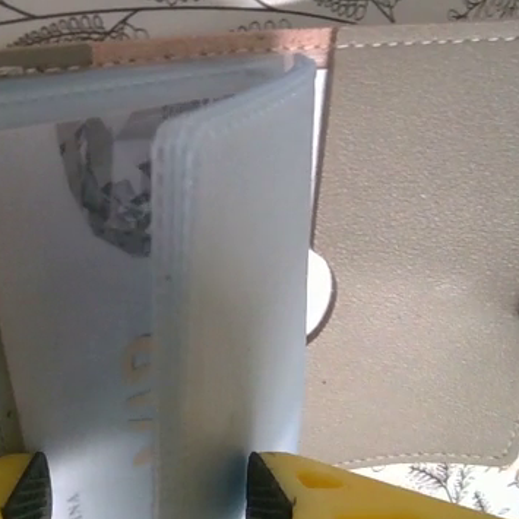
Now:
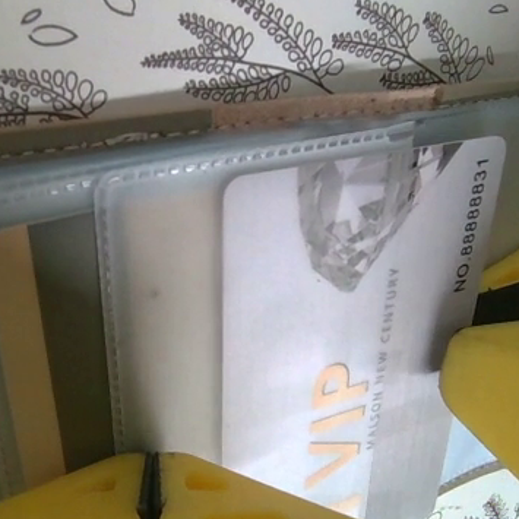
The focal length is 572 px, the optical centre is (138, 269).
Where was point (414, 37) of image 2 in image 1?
out of view
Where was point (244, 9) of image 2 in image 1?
out of view
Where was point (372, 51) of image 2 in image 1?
out of view
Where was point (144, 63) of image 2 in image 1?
out of view
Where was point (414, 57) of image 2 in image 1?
out of view
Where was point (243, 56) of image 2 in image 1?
out of view
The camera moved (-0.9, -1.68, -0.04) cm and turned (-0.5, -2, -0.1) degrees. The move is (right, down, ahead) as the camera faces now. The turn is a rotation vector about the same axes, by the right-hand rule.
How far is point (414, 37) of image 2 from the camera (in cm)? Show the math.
In image 1: out of view, so can't triangulate
Depth by eye ≈ 9.8 cm
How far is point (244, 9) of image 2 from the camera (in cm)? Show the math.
In image 1: out of view, so can't triangulate
Depth by eye ≈ 8.4 cm
